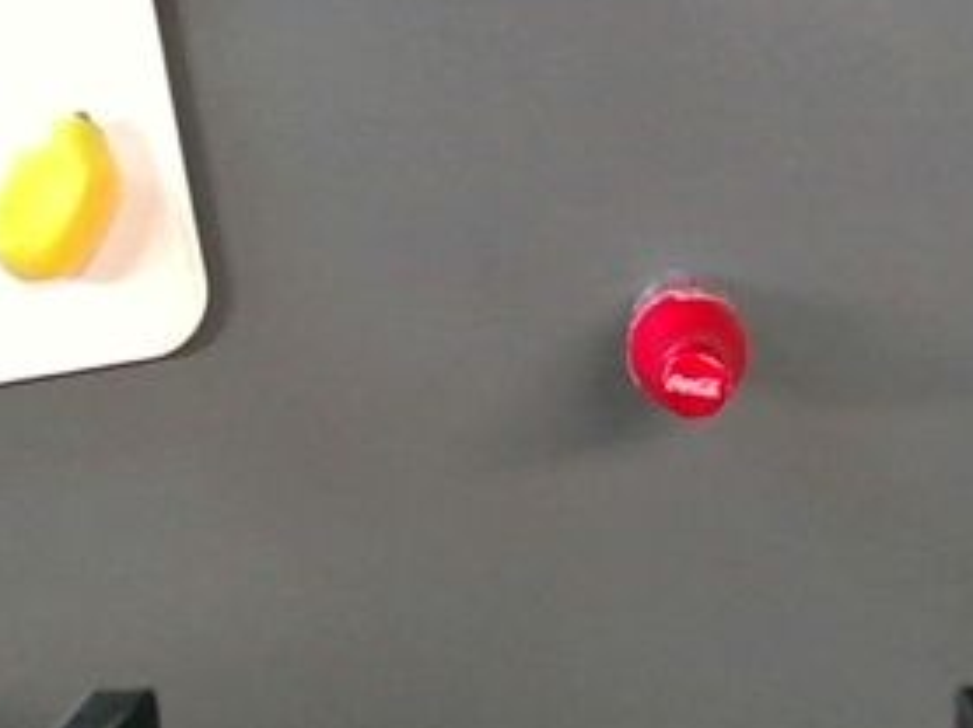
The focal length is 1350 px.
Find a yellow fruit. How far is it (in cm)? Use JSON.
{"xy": [64, 187], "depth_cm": 65.6}
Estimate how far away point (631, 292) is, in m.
0.691
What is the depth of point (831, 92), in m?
0.685
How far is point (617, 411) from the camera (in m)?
0.695
